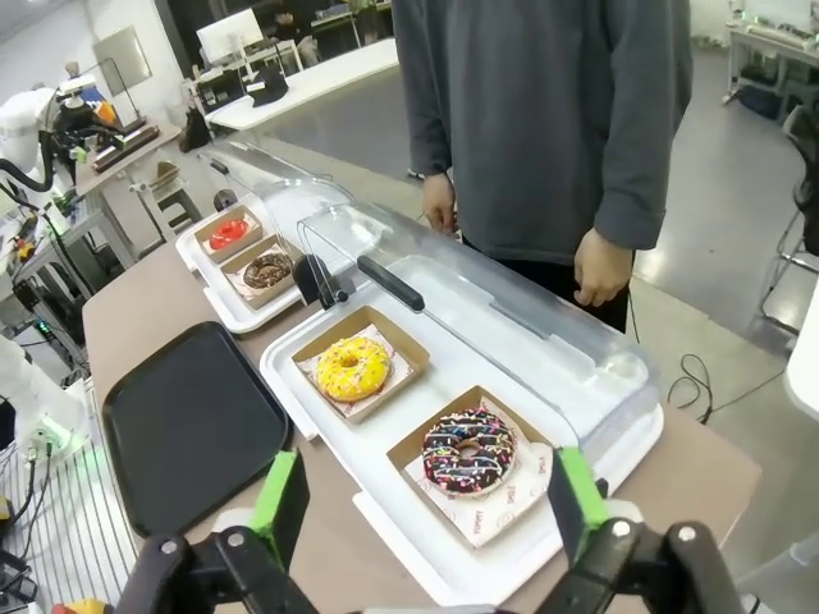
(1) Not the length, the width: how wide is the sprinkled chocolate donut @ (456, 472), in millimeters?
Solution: 91 mm.
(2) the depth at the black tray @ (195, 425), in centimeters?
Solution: 59.1 cm.
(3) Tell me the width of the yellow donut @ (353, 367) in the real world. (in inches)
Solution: 3.7 in.
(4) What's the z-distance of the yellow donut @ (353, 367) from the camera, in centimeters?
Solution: 54.4 cm.
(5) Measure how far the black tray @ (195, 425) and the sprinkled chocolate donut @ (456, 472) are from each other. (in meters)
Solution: 0.386 m.
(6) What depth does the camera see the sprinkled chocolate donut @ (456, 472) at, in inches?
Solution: 16.7 in.
